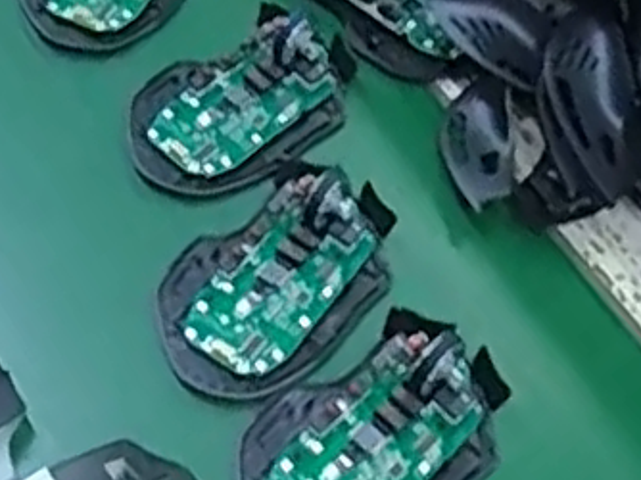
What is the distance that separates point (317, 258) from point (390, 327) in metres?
0.044

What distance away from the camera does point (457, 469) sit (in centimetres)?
42.7

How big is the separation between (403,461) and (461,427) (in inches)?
1.12

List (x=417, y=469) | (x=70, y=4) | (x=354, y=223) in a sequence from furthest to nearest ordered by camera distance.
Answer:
(x=70, y=4)
(x=354, y=223)
(x=417, y=469)

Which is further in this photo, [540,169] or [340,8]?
[340,8]

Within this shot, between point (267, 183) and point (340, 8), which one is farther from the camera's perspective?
point (340, 8)

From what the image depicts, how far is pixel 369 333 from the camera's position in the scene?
0.461 m

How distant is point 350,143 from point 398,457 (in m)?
0.158

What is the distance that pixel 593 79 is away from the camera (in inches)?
19.80

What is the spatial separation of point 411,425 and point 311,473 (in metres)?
0.044

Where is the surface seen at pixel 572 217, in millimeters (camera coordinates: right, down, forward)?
(111, -10, 503)

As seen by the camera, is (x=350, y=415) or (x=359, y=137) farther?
(x=359, y=137)

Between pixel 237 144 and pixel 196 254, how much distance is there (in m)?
0.060

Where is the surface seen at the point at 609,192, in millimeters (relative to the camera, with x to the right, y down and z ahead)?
(123, -20, 484)

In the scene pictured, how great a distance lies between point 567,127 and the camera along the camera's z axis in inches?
19.13

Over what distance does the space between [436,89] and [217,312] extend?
0.167 m

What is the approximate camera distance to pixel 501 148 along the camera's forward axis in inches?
19.96

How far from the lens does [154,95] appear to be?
1.703ft

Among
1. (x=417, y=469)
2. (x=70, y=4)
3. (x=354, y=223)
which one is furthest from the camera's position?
(x=70, y=4)

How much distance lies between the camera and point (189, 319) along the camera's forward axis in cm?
44.9

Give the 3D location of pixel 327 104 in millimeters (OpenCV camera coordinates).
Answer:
(3, -63, 526)

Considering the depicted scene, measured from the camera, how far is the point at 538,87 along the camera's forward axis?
0.509m

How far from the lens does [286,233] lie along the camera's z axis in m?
0.474
